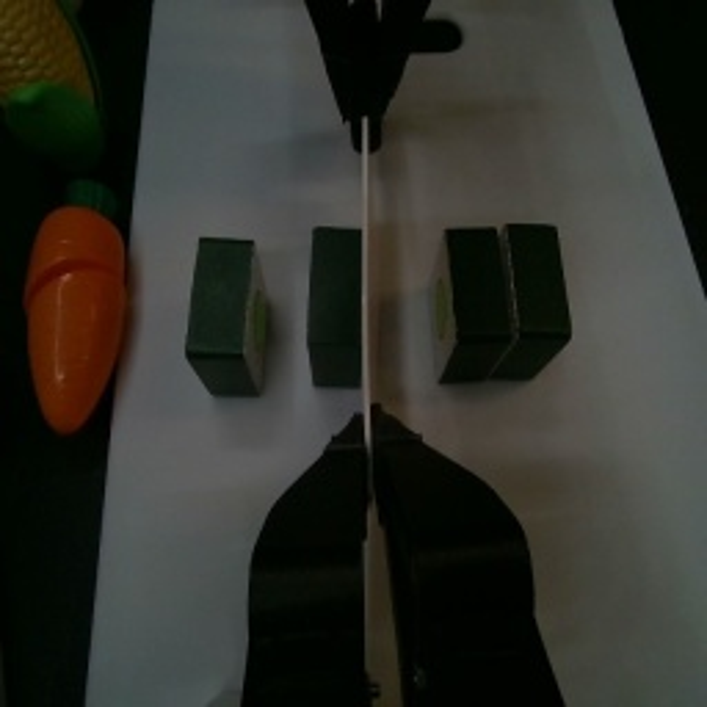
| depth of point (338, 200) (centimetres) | 17.5 |
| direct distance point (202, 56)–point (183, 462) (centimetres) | 13.7 |
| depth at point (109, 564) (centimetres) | 13.9 |
